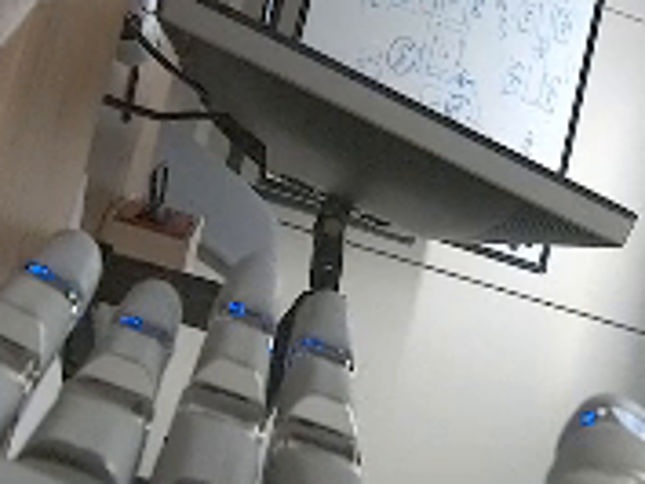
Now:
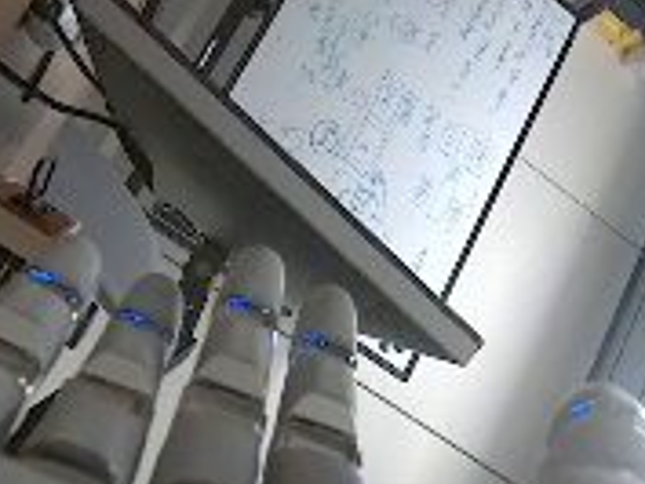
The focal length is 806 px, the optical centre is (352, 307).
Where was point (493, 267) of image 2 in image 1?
[607, 129]
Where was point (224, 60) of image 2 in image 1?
[285, 13]
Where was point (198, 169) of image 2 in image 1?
[305, 132]
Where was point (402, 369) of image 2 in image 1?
[536, 261]
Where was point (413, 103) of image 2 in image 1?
out of view
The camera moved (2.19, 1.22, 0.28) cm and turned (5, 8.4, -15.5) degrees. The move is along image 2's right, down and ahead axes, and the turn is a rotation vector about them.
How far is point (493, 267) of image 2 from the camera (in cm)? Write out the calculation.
Match in image 1: (607, 129)
Lens distortion: small, but non-square pixels can throw off triangulation
Depth by eye ≈ 236.6 cm
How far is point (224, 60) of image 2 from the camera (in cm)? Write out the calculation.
Match in image 1: (285, 13)
Lens distortion: small, but non-square pixels can throw off triangulation
Depth by eye ≈ 187.9 cm
